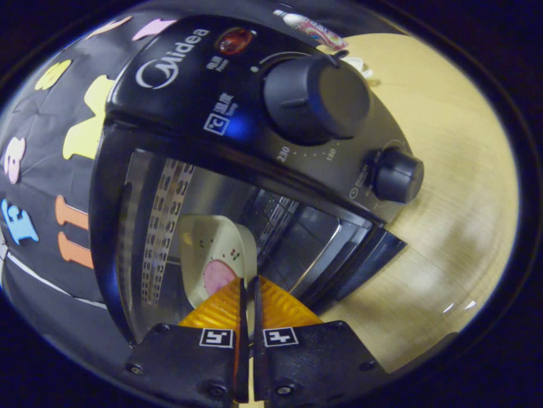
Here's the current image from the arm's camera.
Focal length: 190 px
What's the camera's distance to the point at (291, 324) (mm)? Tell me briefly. It's roughly 76 mm from the lens.
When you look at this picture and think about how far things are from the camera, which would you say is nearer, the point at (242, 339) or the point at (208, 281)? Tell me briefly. The point at (242, 339) is closest.
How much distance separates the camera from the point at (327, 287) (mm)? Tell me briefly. Its depth is about 157 mm.
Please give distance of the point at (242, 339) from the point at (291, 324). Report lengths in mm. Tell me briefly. 27 mm or so.
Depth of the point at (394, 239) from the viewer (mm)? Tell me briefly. Maybe 133 mm.
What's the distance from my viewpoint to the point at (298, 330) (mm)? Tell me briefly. Maybe 64 mm.
